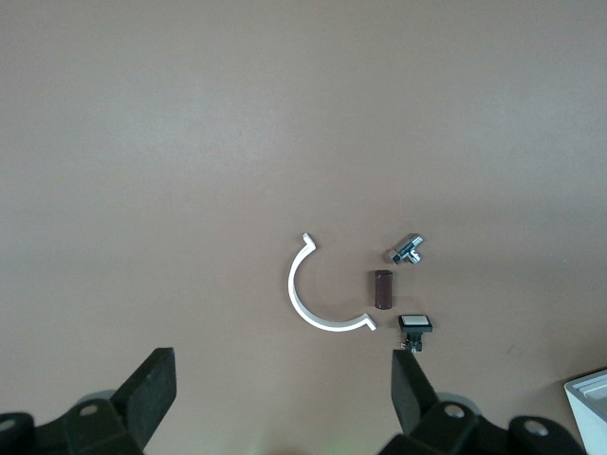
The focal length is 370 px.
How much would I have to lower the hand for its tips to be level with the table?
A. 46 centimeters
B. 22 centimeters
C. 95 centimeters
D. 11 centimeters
A. 46 centimeters

